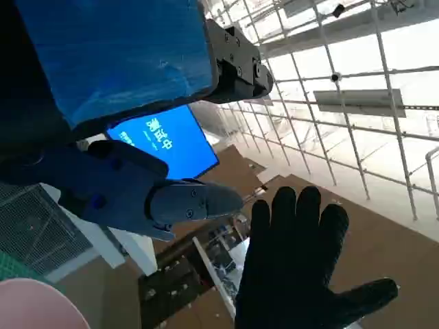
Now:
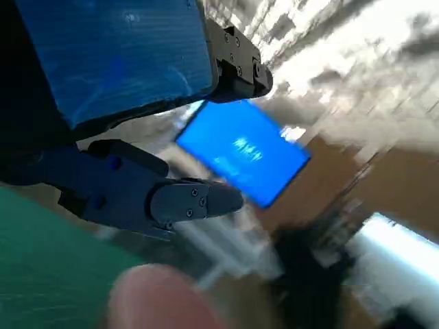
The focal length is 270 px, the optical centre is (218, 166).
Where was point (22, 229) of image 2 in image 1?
out of view
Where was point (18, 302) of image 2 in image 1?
out of view
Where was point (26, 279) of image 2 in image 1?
out of view
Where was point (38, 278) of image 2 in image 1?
out of view
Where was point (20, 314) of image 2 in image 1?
out of view
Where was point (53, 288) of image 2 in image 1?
out of view
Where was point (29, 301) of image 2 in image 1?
out of view
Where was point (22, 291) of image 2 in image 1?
out of view
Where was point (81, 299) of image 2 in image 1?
out of view
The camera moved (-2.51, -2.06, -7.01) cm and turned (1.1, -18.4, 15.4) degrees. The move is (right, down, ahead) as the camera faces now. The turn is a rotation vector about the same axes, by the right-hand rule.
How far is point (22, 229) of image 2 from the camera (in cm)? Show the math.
Same point in image 1: out of view, so can't triangulate
Estimated depth ≈ 38.9 cm
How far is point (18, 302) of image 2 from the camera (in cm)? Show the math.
Same point in image 1: out of view, so can't triangulate
Estimated depth ≈ 30.1 cm
